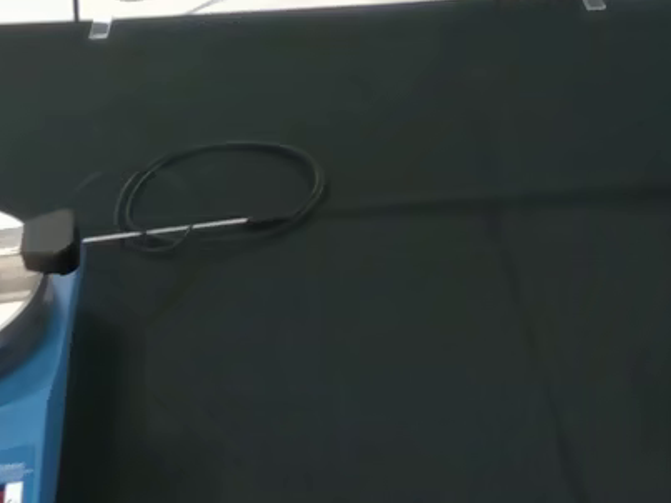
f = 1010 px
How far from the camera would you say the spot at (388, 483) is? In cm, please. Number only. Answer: 58.9
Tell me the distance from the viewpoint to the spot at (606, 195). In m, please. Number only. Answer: 0.783
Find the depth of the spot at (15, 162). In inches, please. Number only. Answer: 33.1
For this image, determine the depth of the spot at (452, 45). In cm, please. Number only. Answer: 96.2
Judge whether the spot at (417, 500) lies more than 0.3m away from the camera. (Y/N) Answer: Y
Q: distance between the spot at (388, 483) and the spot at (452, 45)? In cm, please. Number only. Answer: 50.5
